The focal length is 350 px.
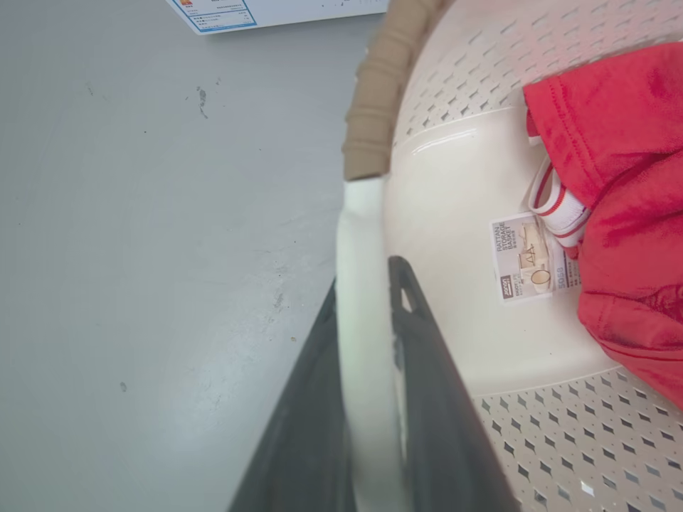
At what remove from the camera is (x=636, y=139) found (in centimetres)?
18.6

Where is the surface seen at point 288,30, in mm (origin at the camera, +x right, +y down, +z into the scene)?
(-73, -312, 479)

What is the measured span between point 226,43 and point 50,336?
47.1 cm

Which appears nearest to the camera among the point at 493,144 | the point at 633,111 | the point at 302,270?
the point at 633,111

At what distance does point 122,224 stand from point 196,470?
0.35 metres

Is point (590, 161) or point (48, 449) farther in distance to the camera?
point (48, 449)

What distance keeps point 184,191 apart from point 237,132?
0.362 feet

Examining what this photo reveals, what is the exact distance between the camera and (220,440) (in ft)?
1.60

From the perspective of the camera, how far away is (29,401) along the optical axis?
0.51 meters

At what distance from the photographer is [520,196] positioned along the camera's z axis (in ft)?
0.81

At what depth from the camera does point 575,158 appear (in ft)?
0.66

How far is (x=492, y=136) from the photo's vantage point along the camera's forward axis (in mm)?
244

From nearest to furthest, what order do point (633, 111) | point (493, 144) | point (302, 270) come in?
point (633, 111) < point (493, 144) < point (302, 270)

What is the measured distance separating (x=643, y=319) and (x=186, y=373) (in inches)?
19.81

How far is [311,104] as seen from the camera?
48.9 cm

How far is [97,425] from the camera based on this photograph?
49.9 cm

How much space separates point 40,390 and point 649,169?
71.1cm

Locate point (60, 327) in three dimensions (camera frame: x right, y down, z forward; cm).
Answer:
(-38.4, 9.8, 51.7)

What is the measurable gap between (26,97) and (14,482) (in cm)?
54.3

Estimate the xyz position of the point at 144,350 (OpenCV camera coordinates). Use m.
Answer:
(-0.261, 0.125, 0.497)

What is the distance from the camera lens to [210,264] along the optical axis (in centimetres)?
50.0

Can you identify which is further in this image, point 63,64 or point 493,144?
point 63,64
